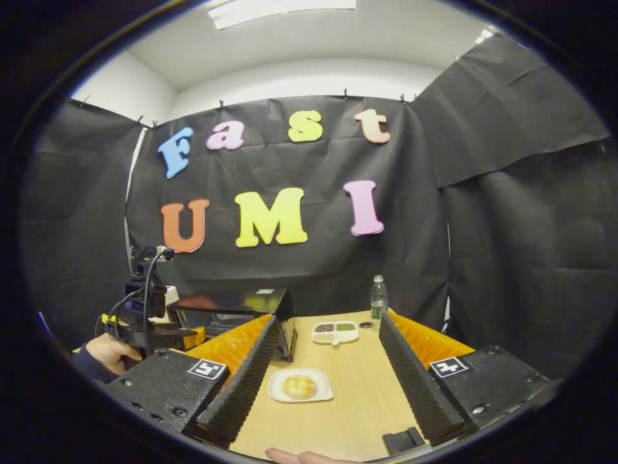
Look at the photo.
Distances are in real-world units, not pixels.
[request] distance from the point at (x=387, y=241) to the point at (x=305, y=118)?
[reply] 935 mm.
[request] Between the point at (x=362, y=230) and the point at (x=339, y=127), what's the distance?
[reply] 694 mm.
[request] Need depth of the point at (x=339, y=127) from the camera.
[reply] 1041 mm.
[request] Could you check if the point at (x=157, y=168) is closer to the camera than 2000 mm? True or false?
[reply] True.
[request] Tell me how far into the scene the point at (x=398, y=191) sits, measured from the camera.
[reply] 990 mm.
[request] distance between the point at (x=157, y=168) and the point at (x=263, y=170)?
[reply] 739 mm.
